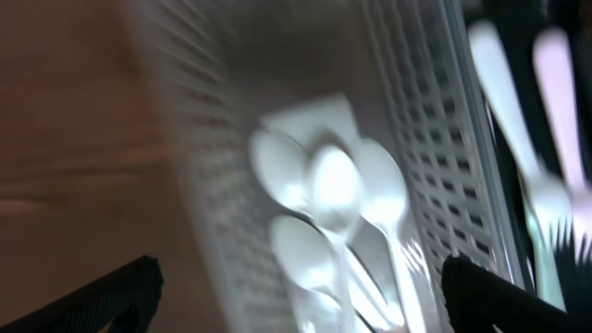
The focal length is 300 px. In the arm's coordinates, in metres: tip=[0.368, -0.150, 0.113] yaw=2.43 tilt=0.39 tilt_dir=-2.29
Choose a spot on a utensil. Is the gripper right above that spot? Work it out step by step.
Utensil: at (546, 190)
Where the gripper would land: (296, 202)
Offset right in the picture ~ 0.175 m
Offset up in the picture ~ 0.011 m
Picture right, in the arm's axes = (cos(yaw), sin(yaw)) = (cos(2.43), sin(2.43)) = (-0.757, 0.653)
Picture up, in the arm's axes = (-sin(yaw), cos(yaw)) = (-0.653, -0.757)
Move = offset right * picture right + offset up * picture up = 0.175 * (-0.757, 0.653) + 0.011 * (-0.653, -0.757) = (-0.140, 0.106) m
Target = tip + move = (0.368, -0.150) + (-0.140, 0.106) = (0.228, -0.044) m
Distance to move = sqrt((-0.140)**2 + 0.106**2) = 0.176 m
Lined up (within 0.02 m)? 0.176 >= 0.02, so no
